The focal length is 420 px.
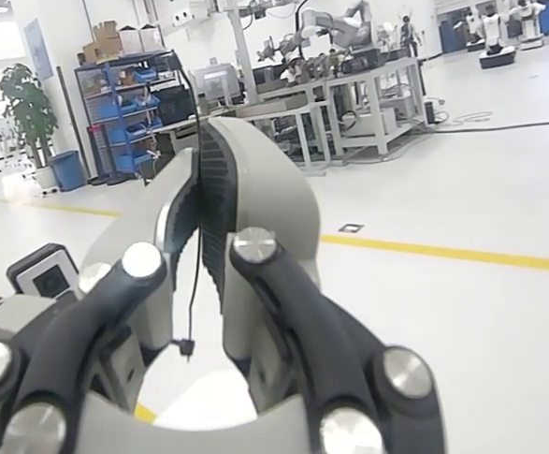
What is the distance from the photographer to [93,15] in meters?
4.585

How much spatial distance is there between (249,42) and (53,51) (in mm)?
2386

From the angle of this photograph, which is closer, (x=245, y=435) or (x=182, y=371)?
(x=245, y=435)

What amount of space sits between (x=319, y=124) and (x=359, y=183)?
32.05 inches

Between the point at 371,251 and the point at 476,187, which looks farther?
the point at 476,187

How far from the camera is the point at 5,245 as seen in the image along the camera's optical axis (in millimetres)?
3570

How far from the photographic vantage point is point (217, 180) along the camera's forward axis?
10.7 centimetres

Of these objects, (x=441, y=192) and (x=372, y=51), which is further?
(x=372, y=51)

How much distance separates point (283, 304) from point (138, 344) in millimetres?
30

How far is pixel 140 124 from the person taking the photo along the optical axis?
15.788 ft

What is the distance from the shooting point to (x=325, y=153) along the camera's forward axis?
157.95 inches

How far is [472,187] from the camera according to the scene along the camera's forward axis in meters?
2.958

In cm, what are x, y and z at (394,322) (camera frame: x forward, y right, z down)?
(186.1, 44.4, 34.6)

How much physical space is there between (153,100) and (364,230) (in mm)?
3215

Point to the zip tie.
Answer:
(197, 264)

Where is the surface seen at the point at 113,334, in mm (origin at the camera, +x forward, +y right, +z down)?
(76, -29, 19)

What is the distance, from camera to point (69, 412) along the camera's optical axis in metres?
0.063

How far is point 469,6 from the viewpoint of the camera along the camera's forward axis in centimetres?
603.5
